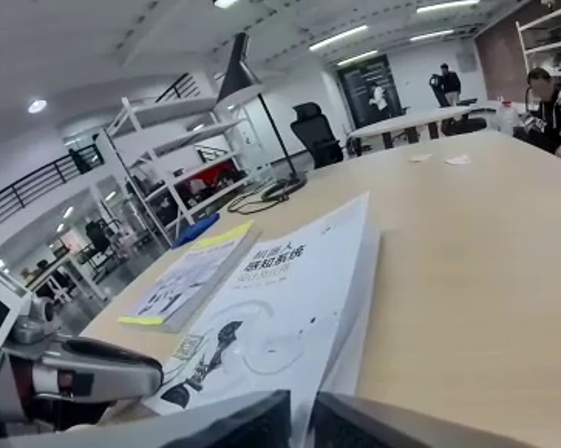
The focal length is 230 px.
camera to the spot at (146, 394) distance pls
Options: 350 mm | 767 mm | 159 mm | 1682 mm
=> 159 mm
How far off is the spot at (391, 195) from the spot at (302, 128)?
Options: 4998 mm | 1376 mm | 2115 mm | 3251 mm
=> 2115 mm
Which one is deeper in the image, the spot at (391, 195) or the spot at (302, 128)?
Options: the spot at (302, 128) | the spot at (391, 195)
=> the spot at (302, 128)
